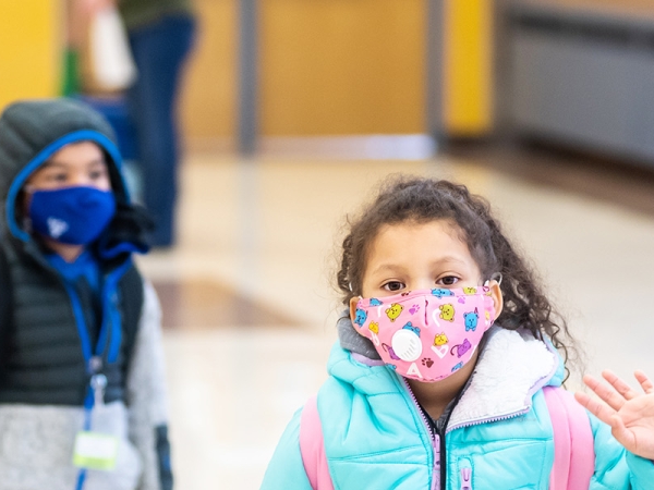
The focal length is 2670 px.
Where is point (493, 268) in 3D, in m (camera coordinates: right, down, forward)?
(0.24, 0.03, 3.93)

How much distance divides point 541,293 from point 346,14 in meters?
21.1

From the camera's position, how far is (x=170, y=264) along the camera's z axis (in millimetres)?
15116

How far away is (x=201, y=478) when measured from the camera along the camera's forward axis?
8.19 m

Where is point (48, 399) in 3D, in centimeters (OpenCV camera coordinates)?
(-54, 30, 522)

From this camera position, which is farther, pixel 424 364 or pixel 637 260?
pixel 637 260

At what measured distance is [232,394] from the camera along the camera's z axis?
10.1 m

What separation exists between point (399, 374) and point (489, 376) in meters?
0.13

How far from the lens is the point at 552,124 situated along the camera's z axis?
934 inches

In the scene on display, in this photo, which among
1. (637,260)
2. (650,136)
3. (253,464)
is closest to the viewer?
(253,464)

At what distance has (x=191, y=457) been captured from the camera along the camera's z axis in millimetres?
8597

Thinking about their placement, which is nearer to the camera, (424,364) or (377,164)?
(424,364)

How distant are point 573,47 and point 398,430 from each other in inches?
757

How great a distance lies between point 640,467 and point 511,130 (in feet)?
72.1

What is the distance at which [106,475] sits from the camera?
5.25 m

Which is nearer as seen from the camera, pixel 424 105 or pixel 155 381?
pixel 155 381

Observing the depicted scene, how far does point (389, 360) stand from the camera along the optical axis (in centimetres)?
374

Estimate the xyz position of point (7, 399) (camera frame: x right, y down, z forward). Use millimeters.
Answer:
(-625, 301, 5208)

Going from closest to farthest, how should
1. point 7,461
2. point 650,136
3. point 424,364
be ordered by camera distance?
point 424,364 → point 7,461 → point 650,136

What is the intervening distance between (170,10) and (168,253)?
1597 mm

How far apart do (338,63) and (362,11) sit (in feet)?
1.80

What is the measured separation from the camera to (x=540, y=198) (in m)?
19.4

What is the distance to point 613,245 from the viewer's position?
15996 mm
